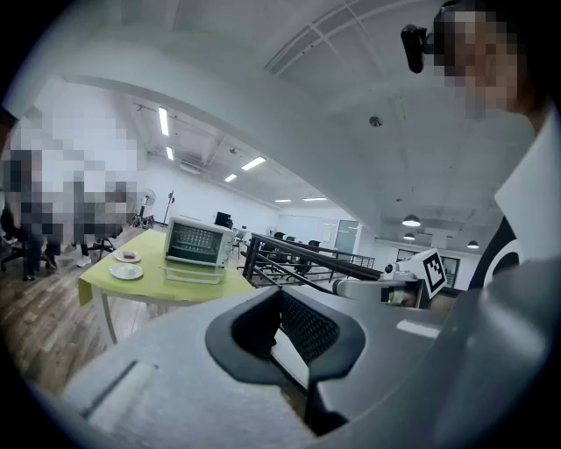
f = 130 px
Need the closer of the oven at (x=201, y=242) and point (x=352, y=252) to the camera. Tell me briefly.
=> The oven at (x=201, y=242) is in front.
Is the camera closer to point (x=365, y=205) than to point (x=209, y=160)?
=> yes
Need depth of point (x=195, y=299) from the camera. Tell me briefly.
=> I'd say 0.44m.
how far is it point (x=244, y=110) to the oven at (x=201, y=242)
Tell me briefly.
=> About 1.65m apart.
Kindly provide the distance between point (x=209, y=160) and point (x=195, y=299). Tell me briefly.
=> Straight line: 6.06m.
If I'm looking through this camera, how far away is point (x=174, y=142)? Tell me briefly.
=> Estimated at 3.78m.
